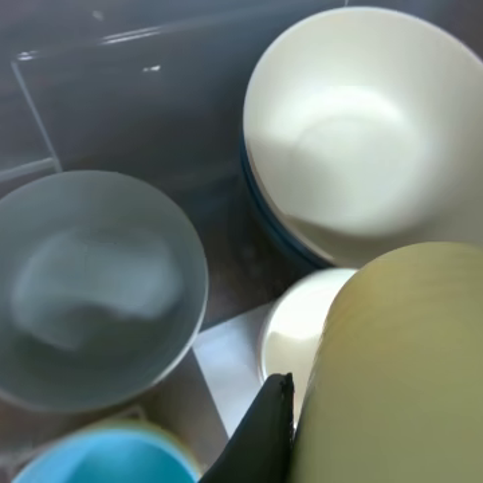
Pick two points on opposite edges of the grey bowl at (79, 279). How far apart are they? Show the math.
True span ~ 12.0 cm
Edge pixels: (76, 172), (76, 411)
Span in pixels = 411 - 172 = 239 px
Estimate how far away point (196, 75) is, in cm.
31.1
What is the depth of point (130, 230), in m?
0.27
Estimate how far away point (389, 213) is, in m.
0.30
